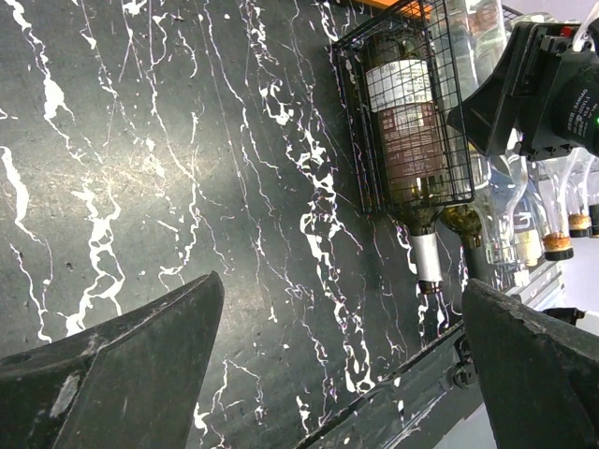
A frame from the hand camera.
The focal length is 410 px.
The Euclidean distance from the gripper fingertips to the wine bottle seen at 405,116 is 31.4 cm.
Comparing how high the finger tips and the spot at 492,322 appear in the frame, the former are higher.
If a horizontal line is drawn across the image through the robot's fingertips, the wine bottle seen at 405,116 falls above it.
